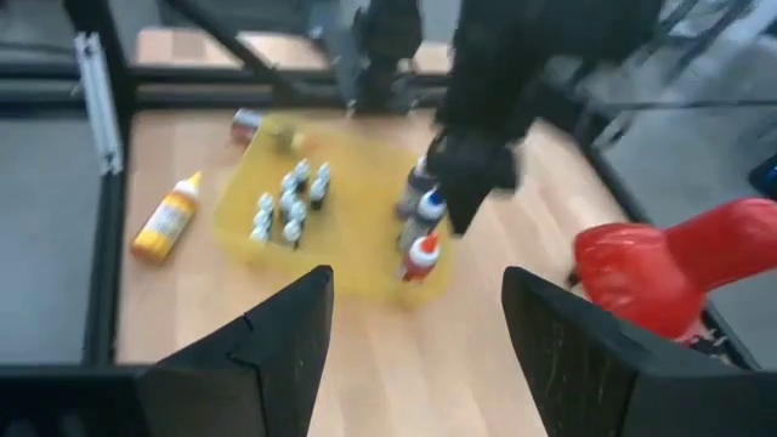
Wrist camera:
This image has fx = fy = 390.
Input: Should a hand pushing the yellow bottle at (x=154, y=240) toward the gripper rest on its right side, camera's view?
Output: no
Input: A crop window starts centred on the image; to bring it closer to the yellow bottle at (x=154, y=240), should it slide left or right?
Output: left
